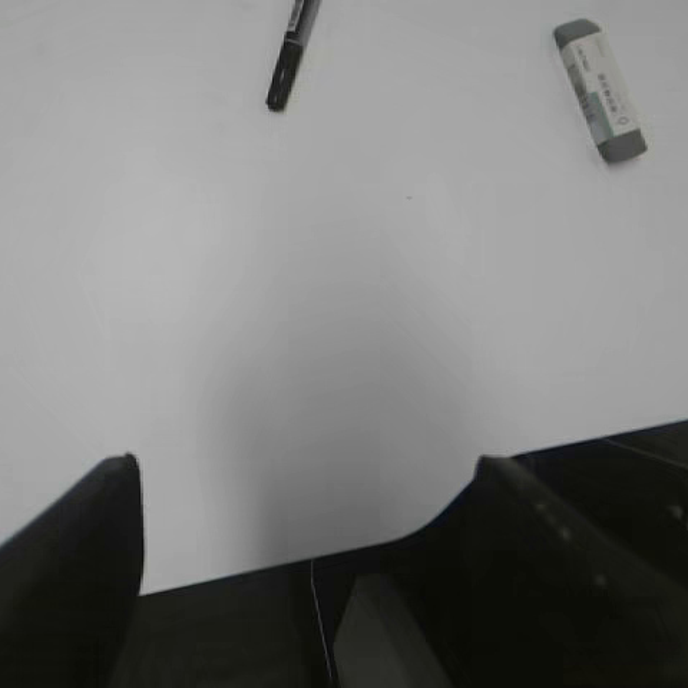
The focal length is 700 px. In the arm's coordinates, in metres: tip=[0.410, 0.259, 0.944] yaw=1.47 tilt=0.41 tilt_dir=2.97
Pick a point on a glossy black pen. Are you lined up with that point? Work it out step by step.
Glossy black pen: pixel (277, 93)
Spot straight below the gripper: (283, 413)
Gap right in the picture ≈ -0.003 m
Gap up in the picture ≈ 0.134 m
Picture right, in the arm's axes = (cos(yaw), sin(yaw)) = (cos(1.47), sin(1.47)) = (0.101, 0.995)
Picture up, in the arm's axes = (-sin(yaw), cos(yaw)) = (-0.995, 0.101)
Move = gap right × picture right + gap up × picture up = -0.003 × (0.101, 0.995) + 0.134 × (-0.995, 0.101) = (-0.134, 0.011) m
New position = tip + move = (0.410, 0.259) + (-0.134, 0.011) = (0.276, 0.270) m
Length of the move = √((-0.134)² + 0.011²) = 0.134 m
Lined up (within 0.02 m)? 0.134 ≥ 0.02, so no
